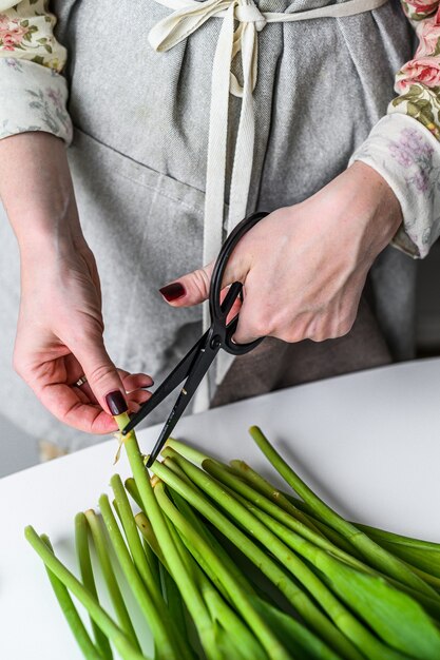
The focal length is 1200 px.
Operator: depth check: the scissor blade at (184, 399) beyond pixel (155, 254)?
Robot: nope
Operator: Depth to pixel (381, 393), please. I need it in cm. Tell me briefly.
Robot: The camera is separated from pixel (381, 393) by 81.9 centimeters.
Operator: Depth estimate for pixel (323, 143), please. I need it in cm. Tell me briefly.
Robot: Pixel (323, 143) appears at a camera distance of 81.7 centimeters.
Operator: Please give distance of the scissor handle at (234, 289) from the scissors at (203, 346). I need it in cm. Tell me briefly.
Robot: Straight-line distance, the scissor handle at (234, 289) to the scissors at (203, 346): 4.1 centimeters.
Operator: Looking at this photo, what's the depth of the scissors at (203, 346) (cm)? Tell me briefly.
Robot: The camera is separated from the scissors at (203, 346) by 73.2 centimeters.
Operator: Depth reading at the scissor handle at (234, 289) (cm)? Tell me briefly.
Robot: The distance from the camera to the scissor handle at (234, 289) is 73.9 centimeters.
